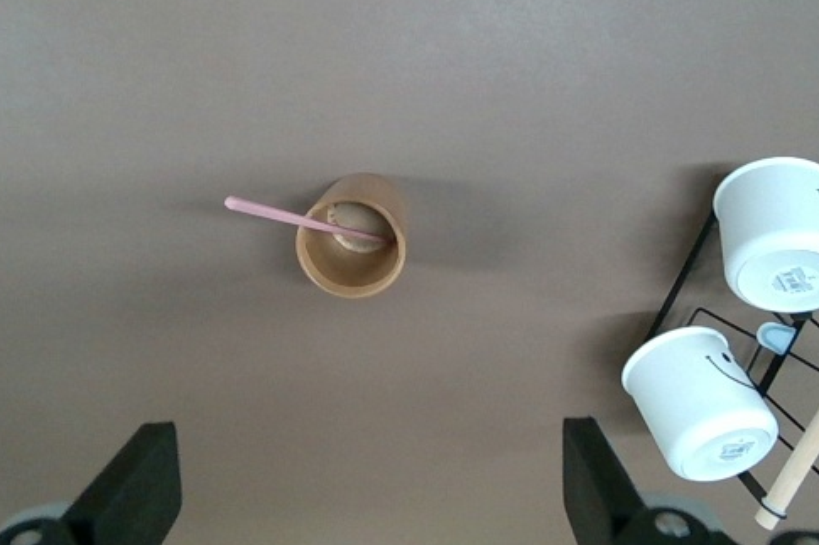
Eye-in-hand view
Looking at this frame, how far are the fingertips from the pale-pink chopstick at x=316, y=223?
13.2 inches
